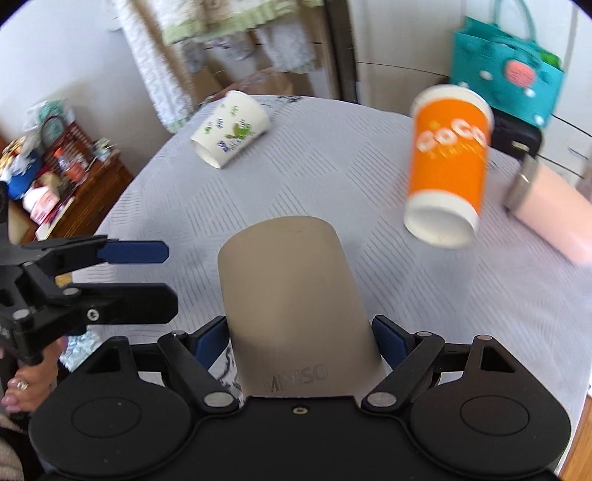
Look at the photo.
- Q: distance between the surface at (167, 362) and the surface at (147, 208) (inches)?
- Approximately 11.6 inches.
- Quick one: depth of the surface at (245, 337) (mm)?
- The camera is 113 millimetres from the surface at (245, 337).
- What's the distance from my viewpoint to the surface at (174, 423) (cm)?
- 4.5 centimetres.
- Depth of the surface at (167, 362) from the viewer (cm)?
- Looks like 7.5 centimetres.
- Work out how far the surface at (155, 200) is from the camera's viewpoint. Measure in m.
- Close to 0.311 metres.
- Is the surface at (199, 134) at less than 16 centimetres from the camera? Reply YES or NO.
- NO.
